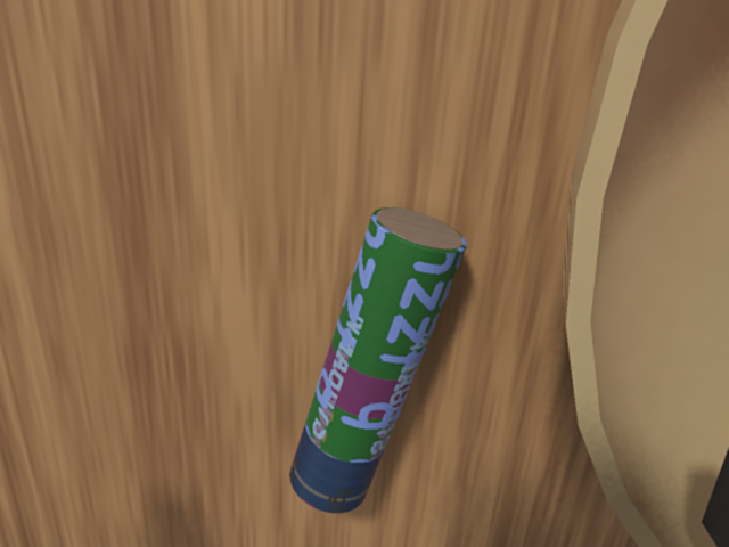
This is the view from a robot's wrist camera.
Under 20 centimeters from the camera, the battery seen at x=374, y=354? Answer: Yes.
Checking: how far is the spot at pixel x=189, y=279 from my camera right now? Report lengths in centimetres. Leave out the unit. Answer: 12.3
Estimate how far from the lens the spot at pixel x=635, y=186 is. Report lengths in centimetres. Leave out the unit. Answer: 9.8
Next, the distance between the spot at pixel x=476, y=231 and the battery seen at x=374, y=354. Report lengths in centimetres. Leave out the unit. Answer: 3.3
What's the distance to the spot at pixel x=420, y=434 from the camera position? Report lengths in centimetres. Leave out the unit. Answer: 14.4
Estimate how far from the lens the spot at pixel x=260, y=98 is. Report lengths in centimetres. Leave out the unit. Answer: 10.8
